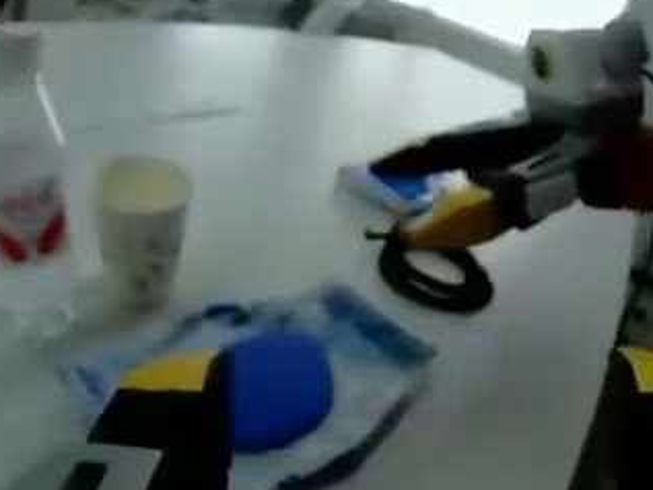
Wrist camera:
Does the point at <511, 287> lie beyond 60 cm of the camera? No
